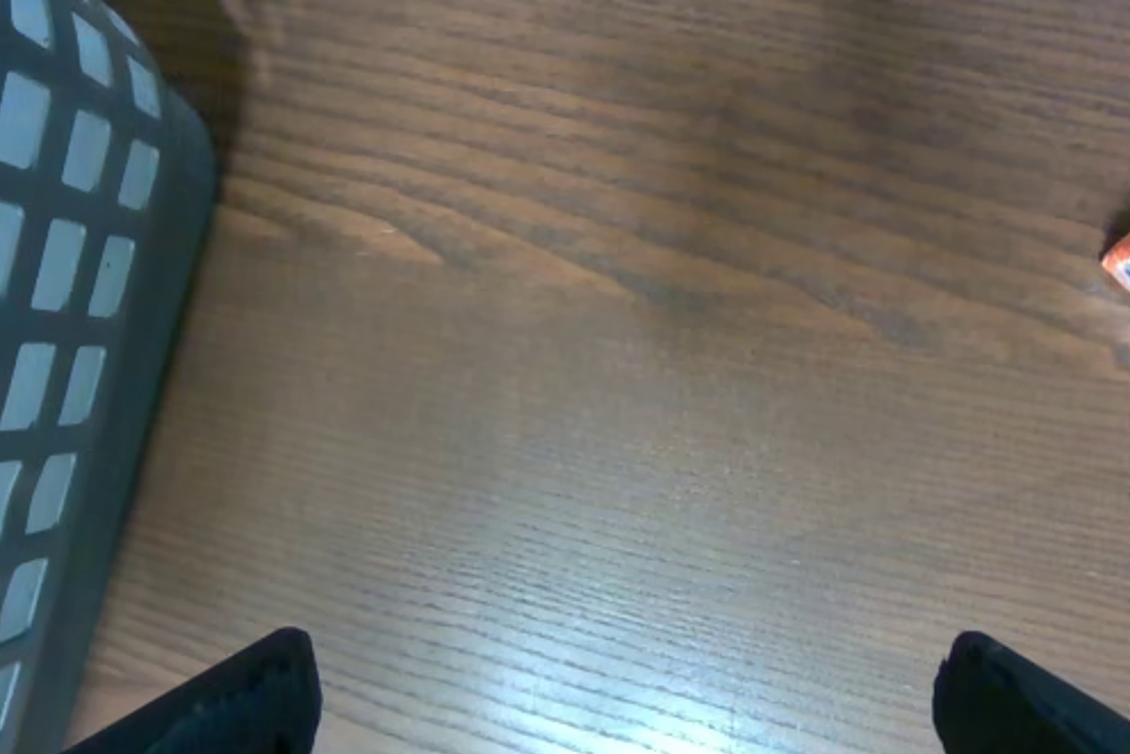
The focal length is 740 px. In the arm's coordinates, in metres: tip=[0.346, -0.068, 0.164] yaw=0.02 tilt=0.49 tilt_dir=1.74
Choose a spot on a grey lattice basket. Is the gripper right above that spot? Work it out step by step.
Grey lattice basket: at (48, 144)
Going straight down, the gripper lands at: (659, 518)
Offset right in the picture ~ -0.163 m
Offset up in the picture ~ 0.108 m
Picture right, in the arm's axes = (cos(yaw), sin(yaw)) = (cos(0.02), sin(0.02)) = (1.000, 0.020)
Picture up, in the arm's axes = (-sin(yaw), cos(yaw)) = (-0.020, 1.000)
Move = offset right * picture right + offset up * picture up = -0.163 * (1.000, 0.020) + 0.108 * (-0.020, 1.000) = (-0.165, 0.105) m
Goal = tip + move = (0.346, -0.068) + (-0.165, 0.105) = (0.181, 0.037) m
Length of the move = sqrt((-0.165)**2 + 0.105**2) = 0.196 m
Lined up (within 0.02 m)? 0.196 >= 0.02, so no
